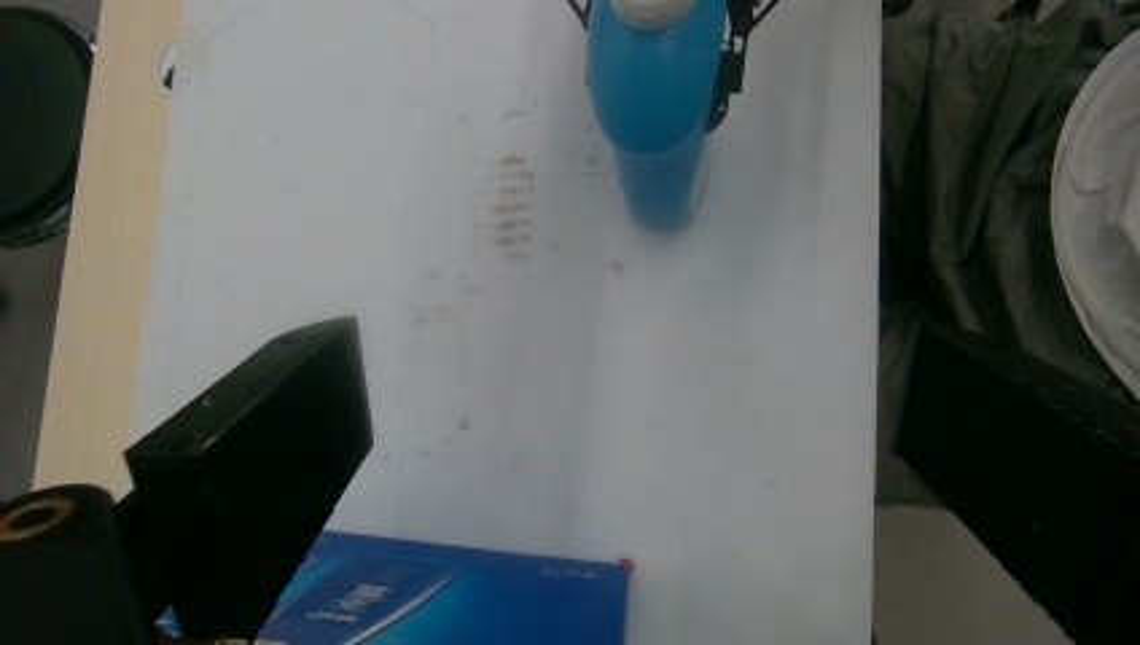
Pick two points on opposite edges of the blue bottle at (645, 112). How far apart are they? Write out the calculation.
Real span ≈ 4.6 cm
Endpoints: (595, 110), (708, 116)
Apparent span = √((708 − 595)² + (116 − 110)²) = 113 px
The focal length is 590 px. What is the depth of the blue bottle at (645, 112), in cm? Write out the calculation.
Distance = focal length × real span / apparent span = 590 × 4.6 / 113 = 24.0 cm
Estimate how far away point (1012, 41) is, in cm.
45.2
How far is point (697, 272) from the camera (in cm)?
37.7
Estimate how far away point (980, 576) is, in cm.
94.7
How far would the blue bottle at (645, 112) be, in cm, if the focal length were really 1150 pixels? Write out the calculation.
Distance = focal length × real span / apparent span = 1150 × 4.6 / 113 = 46.8 cm
